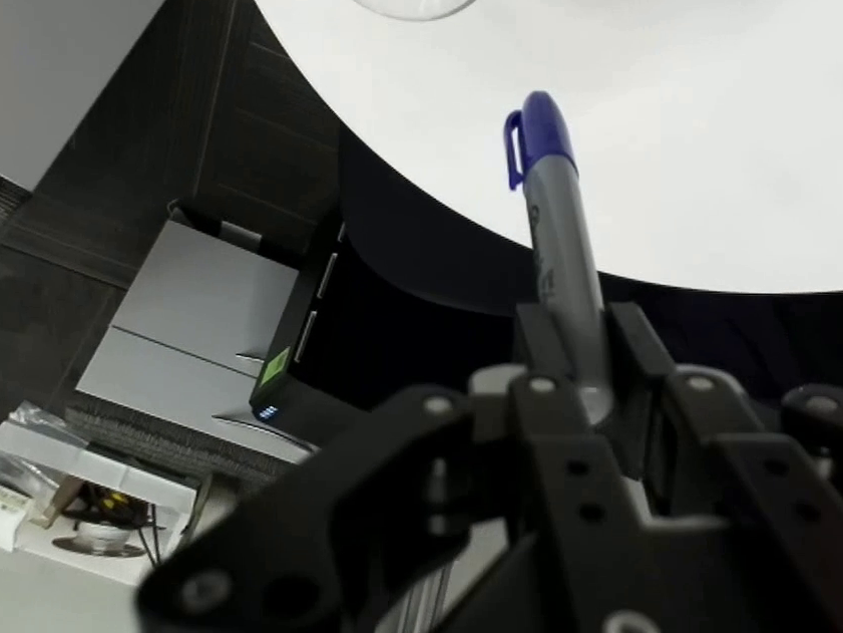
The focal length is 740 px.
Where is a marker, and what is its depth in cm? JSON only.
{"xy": [540, 168], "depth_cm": 20.3}
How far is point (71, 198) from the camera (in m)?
2.114
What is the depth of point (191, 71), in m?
1.575
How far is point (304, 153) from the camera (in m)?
1.710
